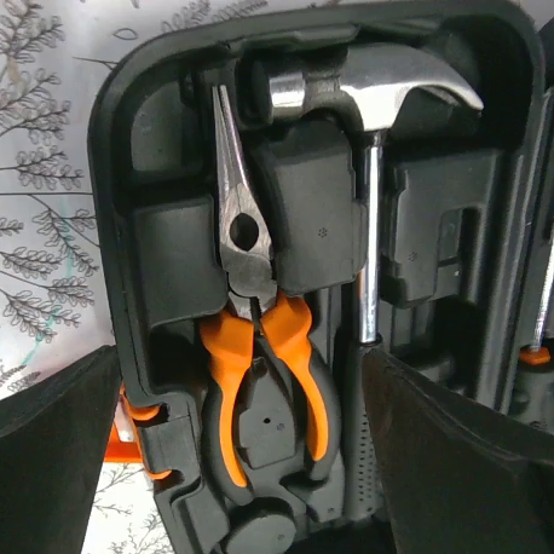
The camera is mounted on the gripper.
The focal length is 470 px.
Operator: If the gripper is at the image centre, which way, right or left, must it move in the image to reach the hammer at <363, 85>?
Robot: right
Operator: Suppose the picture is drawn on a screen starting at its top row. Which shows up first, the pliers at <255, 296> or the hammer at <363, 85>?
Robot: the hammer
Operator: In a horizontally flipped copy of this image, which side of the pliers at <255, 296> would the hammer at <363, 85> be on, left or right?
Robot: left
